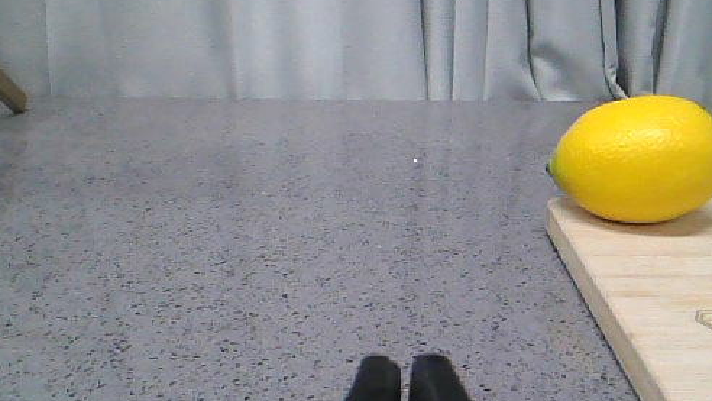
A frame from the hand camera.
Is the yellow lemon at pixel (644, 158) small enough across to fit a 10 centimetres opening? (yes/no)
yes

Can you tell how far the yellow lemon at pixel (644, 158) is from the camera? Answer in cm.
34.7 centimetres

